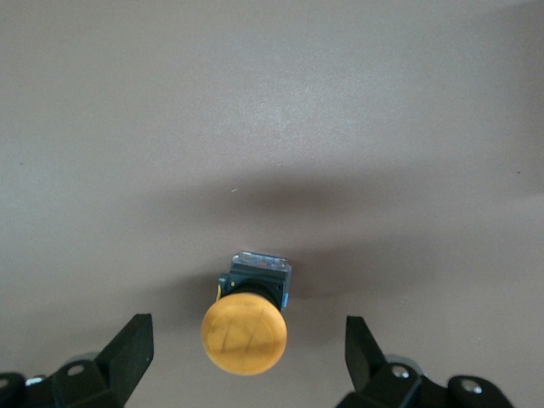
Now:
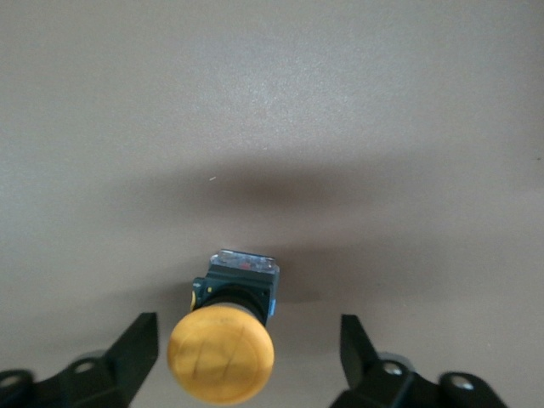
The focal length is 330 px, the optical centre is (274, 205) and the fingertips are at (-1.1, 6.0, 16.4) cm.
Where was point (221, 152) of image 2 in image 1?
[241, 168]
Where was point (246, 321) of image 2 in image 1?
[264, 305]
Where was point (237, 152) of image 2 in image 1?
[255, 168]
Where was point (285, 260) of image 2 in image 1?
[296, 261]
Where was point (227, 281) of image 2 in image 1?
[247, 277]
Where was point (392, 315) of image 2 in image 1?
[391, 310]
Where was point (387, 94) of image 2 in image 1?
[383, 118]
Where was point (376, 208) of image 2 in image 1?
[376, 215]
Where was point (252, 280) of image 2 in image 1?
[268, 277]
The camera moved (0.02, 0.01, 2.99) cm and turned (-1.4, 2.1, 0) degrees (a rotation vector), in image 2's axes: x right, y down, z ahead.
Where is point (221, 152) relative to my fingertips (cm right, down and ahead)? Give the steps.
In image 1: (241, 168)
Lens distortion: small
Without the rotation = (241, 168) rotated by (1.4, -2.1, 0) degrees = (229, 160)
Parallax in x = 229 − 221 = 8 px, too small to triangulate
Depth by eye ≈ 18.1 cm
Right of the camera = (x − centre x) × depth ÷ focal length = (221 − 274) × 18.1 ÷ 330 = -2.9 cm
Down from the camera = (y − centre y) × depth ÷ focal length = (152 − 205) × 18.1 ÷ 330 = -2.9 cm
From the fingertips = (right, down, depth) − fingertips = (-2.9, -2.9, 18.1) − (-1.1, 6.0, 16.4) = (-1.8, -8.9, 1.7) cm
If I closed now, would that point be between the fingertips? no
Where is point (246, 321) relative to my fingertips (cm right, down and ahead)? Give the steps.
In image 1: (264, 305)
Lens distortion: small
Without the rotation = (264, 305) rotated by (1.4, -2.1, 0) degrees = (252, 296)
Parallax in y = 296 − 321 = -25 px
Pixels from centre = 296 − 205 = 91 px
Depth = (focal length × move down − pixels from centre × move ahead) ÷ parallax = (330 × 0.01 − 91 × 2.99) ÷ (-25) = (3.3 − 272.09) ÷ (-25) = -268.79 ÷ (-25) = 10.8 cm
Right of the camera = (x − centre x) × depth ÷ focal length = (246 − 274) × 10.8 ÷ 330 = -0.9 cm
Down from the camera = (y − centre y) × depth ÷ focal length = (321 − 205) × 10.8 ÷ 330 = 3.8 cm
From the fingertips = (right, down, depth) − fingertips = (-0.9, 3.8, 10.8) − (-1.1, 6.0, 16.4) = (0.2, -2.2, -5.6) cm
If I closed now, would that point be between the fingertips? no
